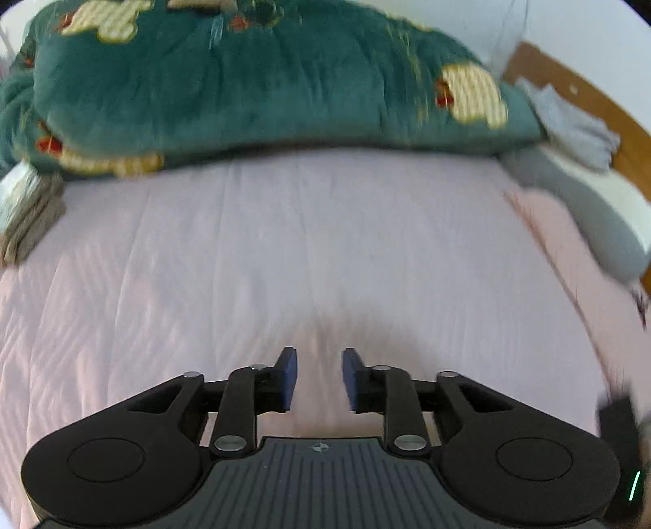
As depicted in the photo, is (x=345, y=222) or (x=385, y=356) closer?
(x=385, y=356)

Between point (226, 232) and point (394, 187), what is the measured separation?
341 mm

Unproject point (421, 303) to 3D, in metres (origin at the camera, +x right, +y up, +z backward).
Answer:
(0.147, -0.040, -0.431)

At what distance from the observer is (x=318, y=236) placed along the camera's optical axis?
464 millimetres

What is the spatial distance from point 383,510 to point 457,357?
15.72 inches

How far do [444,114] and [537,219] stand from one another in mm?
356

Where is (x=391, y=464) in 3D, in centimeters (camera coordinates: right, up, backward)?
(1.5, -3.9, -5.3)

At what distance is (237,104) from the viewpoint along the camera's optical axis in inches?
16.88

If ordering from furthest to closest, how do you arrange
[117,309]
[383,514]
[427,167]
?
[427,167], [117,309], [383,514]

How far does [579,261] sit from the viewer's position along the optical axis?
0.546 metres

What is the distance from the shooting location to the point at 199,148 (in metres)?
0.465

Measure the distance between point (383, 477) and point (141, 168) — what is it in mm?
572

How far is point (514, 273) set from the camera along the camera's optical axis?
1.710ft

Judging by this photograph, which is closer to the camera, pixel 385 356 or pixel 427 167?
pixel 385 356

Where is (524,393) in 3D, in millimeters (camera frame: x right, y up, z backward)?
(316, -183, -371)

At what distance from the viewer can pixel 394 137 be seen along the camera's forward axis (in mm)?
594

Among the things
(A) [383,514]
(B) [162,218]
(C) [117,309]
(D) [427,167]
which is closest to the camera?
(A) [383,514]

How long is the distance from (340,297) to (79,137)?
19.52 inches

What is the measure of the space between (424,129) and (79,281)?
0.706 metres

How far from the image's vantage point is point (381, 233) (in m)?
0.496

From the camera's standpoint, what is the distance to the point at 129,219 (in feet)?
1.347

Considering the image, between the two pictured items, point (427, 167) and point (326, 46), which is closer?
point (326, 46)

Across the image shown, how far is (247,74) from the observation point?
412mm
